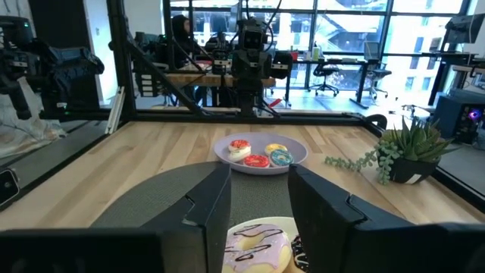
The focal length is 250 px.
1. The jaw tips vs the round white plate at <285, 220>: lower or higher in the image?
higher
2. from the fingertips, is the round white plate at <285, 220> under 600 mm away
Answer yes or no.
yes
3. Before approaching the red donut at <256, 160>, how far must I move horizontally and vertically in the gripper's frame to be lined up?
0.7 in right and 6.1 in down
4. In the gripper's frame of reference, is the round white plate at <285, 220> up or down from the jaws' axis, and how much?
6.3 in down
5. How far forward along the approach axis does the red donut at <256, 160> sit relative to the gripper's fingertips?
approximately 13.2 in
